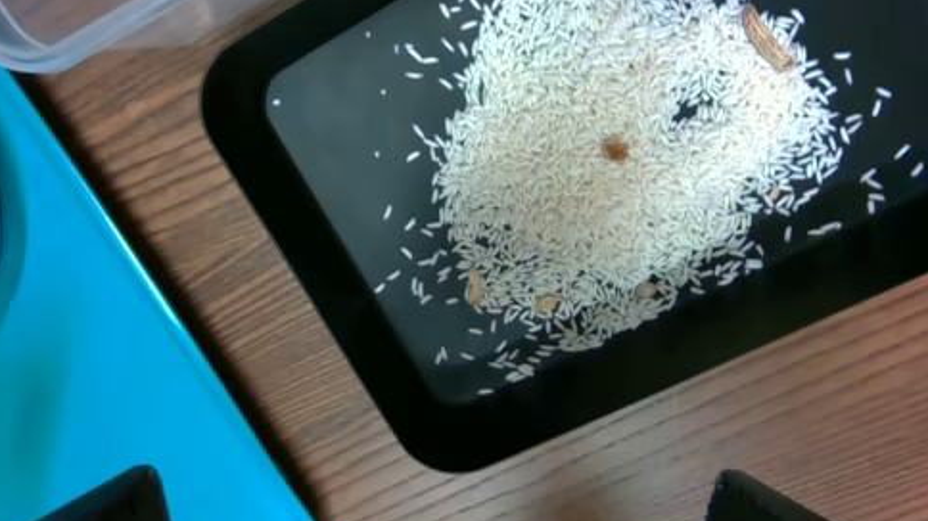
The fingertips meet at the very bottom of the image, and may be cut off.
Calculate the tool-frame translation, excluding approach, that aligns the gripper with the shallow tray at pixel <305, 117>. In cm, please. Answer in JSON. Use signs: + is left and up. -> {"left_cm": 5, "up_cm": 2}
